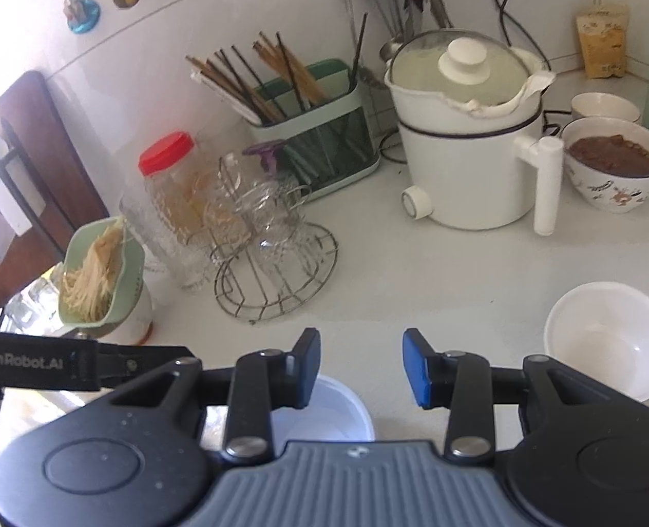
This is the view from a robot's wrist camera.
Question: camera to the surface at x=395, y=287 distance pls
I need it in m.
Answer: I'd estimate 0.403 metres.

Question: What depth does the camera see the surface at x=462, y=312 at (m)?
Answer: Around 0.353 metres.

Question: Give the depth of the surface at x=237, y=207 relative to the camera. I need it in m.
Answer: The depth is 0.398 metres.

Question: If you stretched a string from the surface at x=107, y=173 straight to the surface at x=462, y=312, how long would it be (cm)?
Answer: Roughly 56.7 centimetres.

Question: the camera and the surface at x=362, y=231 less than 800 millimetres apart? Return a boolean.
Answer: true

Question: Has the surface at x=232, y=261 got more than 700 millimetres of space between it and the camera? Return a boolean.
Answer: false

